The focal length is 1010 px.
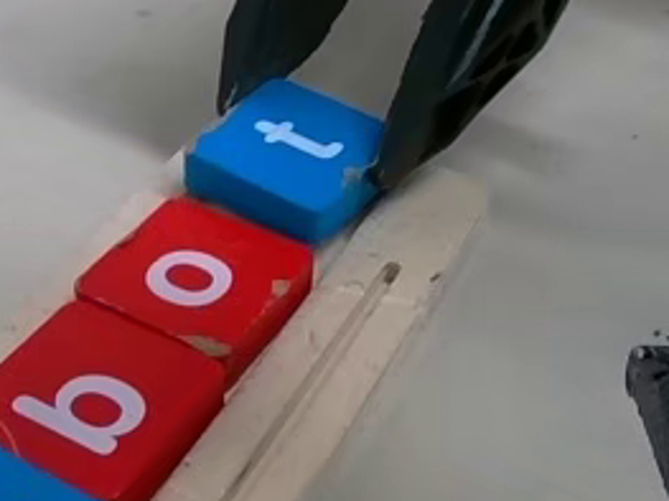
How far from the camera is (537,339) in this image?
7.06 inches

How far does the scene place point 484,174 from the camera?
21.8 cm

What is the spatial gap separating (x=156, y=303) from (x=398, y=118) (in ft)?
0.183

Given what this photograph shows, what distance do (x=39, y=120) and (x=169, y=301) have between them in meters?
0.081

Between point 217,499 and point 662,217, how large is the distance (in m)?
0.113

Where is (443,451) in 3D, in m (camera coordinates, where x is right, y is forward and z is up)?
(0.017, 0.158, -0.031)

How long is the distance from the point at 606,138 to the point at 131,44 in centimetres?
11.4

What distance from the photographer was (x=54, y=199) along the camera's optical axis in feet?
0.665

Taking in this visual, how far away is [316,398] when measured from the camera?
0.524ft

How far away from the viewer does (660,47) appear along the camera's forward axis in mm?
264

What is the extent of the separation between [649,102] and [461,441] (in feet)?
0.382

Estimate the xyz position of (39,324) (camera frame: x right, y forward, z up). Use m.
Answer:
(-0.051, 0.171, -0.013)

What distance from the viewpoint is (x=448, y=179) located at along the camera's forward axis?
208 millimetres

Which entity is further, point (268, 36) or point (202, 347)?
point (268, 36)

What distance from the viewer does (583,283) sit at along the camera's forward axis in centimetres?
19.2

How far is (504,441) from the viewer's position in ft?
0.526

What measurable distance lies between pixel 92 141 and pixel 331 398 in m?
0.092

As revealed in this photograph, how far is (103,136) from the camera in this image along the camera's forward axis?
8.68 inches

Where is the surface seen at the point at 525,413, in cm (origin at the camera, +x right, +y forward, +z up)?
(3.0, 16.5, -2.6)
